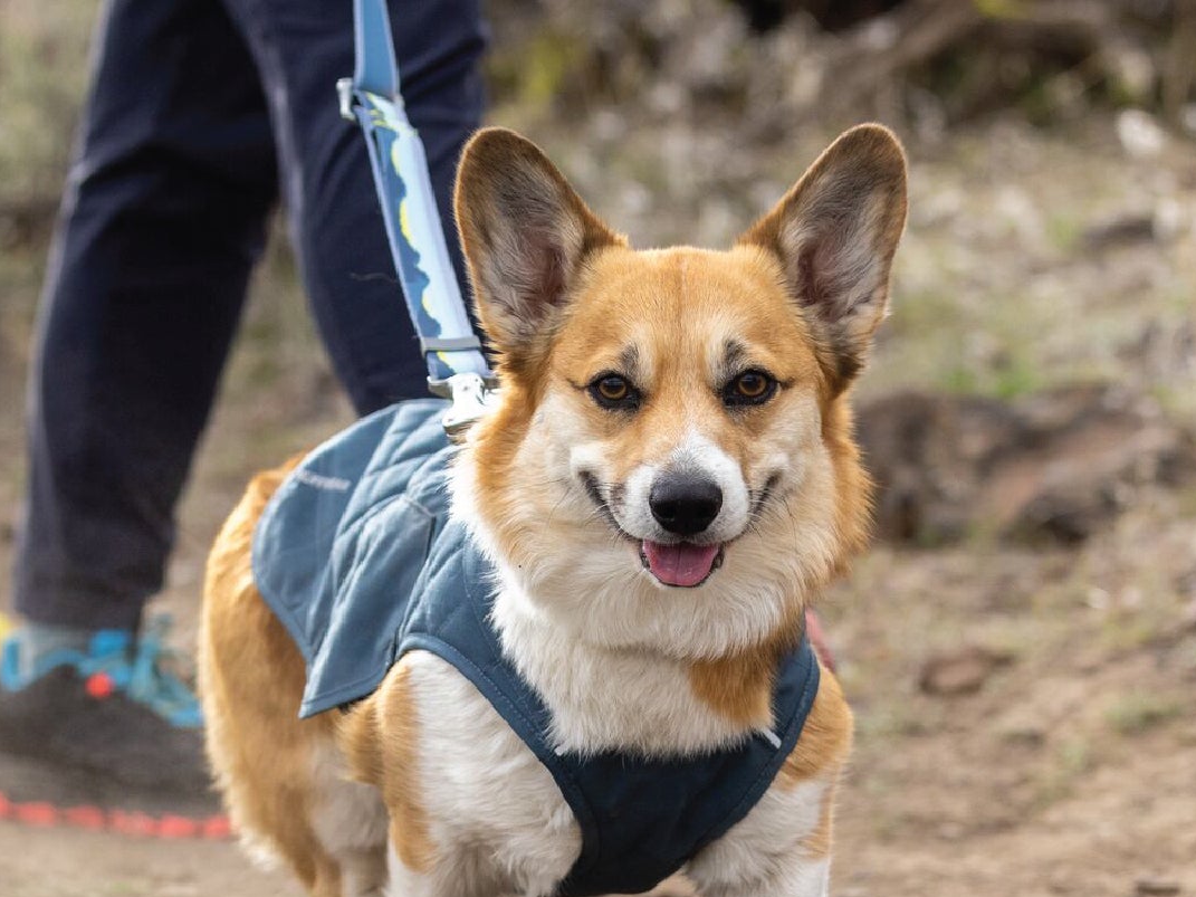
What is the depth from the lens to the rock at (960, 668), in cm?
501.6
